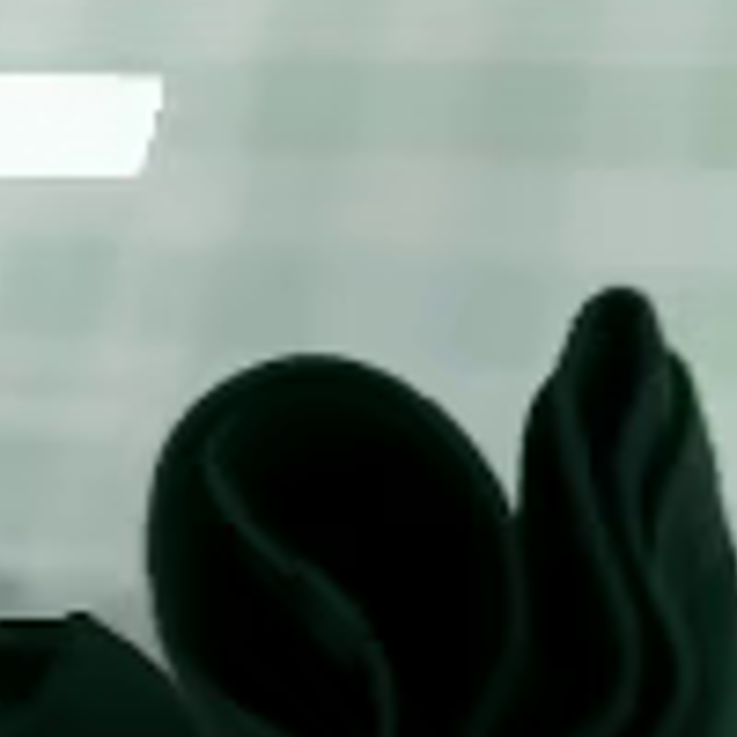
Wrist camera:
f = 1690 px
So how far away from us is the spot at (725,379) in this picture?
approximately 52.2 cm
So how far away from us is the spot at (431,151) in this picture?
approximately 58.8 cm
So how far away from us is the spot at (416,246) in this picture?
approximately 57.0 cm
